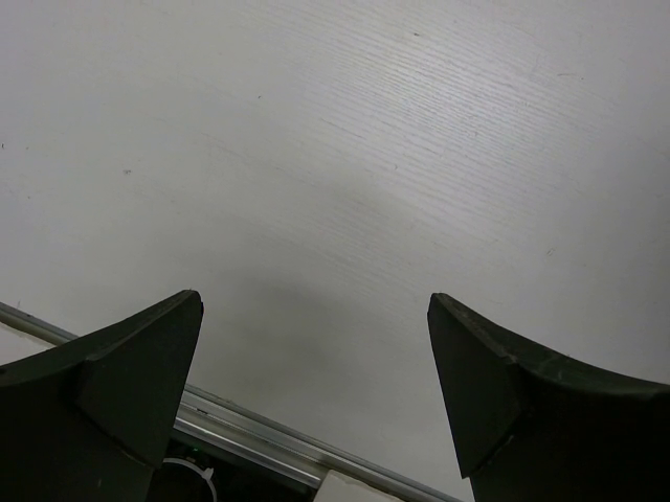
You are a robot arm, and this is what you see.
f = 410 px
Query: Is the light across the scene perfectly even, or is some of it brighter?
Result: Uneven, brighter toward the upper right
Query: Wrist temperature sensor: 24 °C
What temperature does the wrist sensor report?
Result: The wrist sensor reports 24 °C.
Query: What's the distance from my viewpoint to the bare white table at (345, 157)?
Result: 0.281 metres
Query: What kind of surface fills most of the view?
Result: A pale surface with faint grain lines
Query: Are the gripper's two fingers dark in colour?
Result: Yes, they are.
